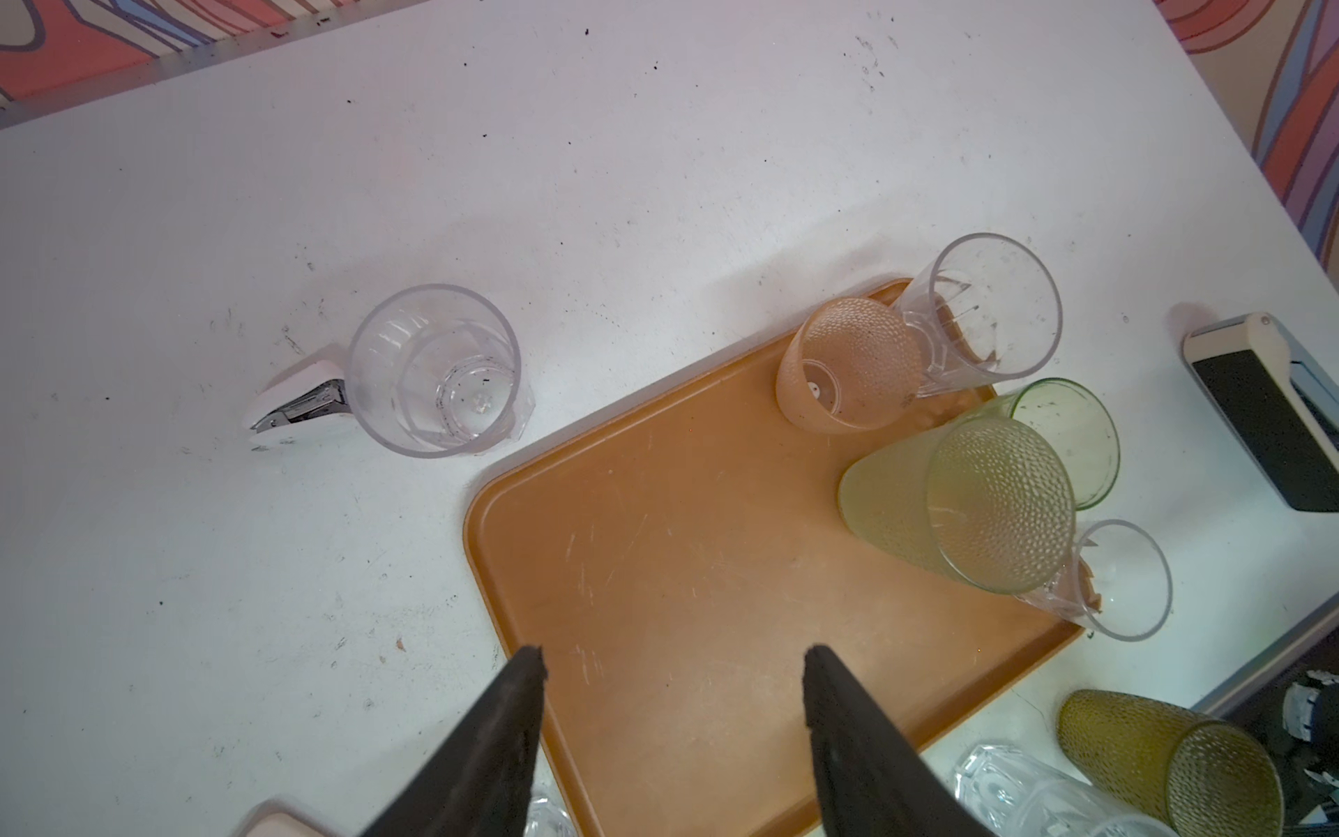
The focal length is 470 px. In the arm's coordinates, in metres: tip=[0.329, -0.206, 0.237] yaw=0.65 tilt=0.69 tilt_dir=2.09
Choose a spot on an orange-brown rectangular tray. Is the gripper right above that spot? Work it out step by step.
Orange-brown rectangular tray: at (662, 550)
Where the gripper would land: (631, 571)
Offset right in the picture ≈ 0.021 m
Offset up in the picture ≈ 0.013 m
Picture right, in the arm's axes = (cos(yaw), sin(yaw)) = (cos(0.65), sin(0.65)) = (0.796, 0.605)
Picture up, in the arm's axes = (-sin(yaw), cos(yaw)) = (-0.605, 0.796)
Move = offset right * picture right + offset up * picture up = 0.021 * (0.796, 0.605) + 0.013 * (-0.605, 0.796) = (0.009, 0.023) m
Goal = tip + move = (0.329, -0.206) + (0.009, 0.023) = (0.338, -0.183) m
Length of the move = sqrt(0.009^2 + 0.023^2) = 0.025 m
Lined up (within 0.02 m)? 0.025 >= 0.02, so no
